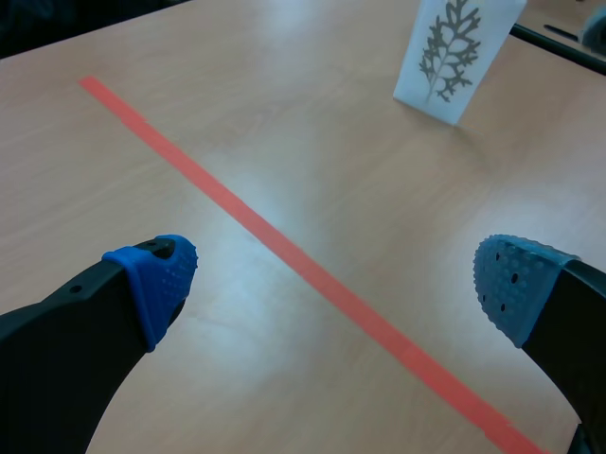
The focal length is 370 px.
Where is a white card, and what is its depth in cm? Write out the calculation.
Position in the image: (456, 59)
Opposite edges: (414, 26), (491, 64)
Size in the image = sqrt((491 - 414)^2 + (64 - 26)^2) = 86 px
True size: about 9.3 cm
Depth = focal length * true size / size in the image = 370 * 9.3 / 86 = 40.0 cm
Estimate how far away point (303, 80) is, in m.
0.470
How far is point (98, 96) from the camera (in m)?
0.419
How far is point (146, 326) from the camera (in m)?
0.093
